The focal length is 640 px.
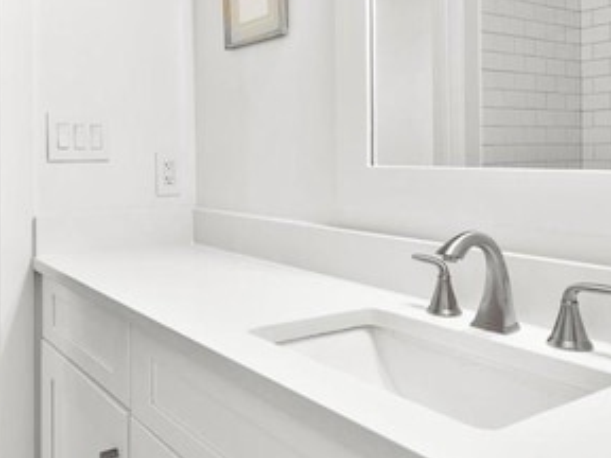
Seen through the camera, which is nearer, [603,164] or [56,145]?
[603,164]

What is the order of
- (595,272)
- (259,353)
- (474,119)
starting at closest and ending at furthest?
(259,353), (595,272), (474,119)

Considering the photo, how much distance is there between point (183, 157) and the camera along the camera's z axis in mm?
1834

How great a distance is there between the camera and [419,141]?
4.26ft

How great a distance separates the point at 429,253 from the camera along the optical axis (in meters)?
1.16

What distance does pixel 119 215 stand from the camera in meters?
1.69

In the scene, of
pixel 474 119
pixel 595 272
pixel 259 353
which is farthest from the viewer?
pixel 474 119

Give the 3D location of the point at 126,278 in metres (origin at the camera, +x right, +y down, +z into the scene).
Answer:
(-0.37, 0.10, 1.29)

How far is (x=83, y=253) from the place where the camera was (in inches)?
62.7

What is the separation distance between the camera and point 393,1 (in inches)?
51.3

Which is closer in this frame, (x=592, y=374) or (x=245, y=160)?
(x=592, y=374)

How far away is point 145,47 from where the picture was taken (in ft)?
5.65

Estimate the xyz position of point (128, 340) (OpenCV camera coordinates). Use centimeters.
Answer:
(-31, 19, 109)

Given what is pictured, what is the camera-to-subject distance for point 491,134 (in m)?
1.17

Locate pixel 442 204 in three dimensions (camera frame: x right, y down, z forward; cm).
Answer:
(24, -5, 123)

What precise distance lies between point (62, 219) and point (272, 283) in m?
0.63

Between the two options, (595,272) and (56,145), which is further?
(56,145)

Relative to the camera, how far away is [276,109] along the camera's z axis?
1575 mm

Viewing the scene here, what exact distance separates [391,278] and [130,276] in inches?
20.7

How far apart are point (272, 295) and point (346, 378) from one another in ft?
1.50

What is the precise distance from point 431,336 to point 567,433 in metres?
0.38

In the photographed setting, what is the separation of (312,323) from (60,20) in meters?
1.08

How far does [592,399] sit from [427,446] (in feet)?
0.84
